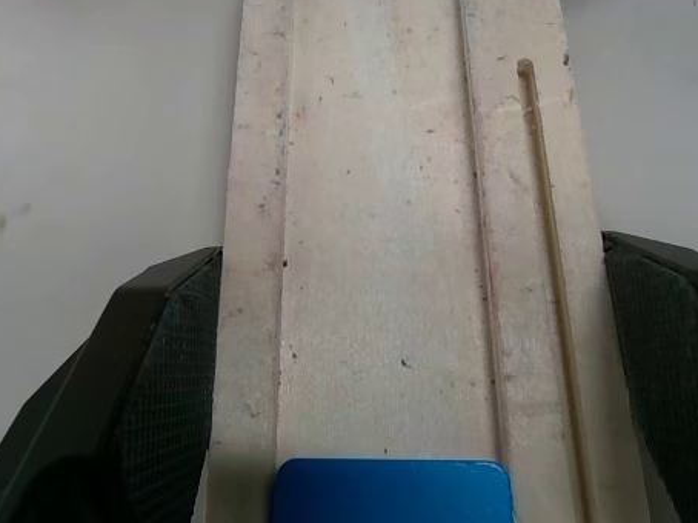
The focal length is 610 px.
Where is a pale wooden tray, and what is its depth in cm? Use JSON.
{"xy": [415, 303], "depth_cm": 9.9}
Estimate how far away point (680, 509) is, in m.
0.07
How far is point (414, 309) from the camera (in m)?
0.10
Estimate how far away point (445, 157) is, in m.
0.11
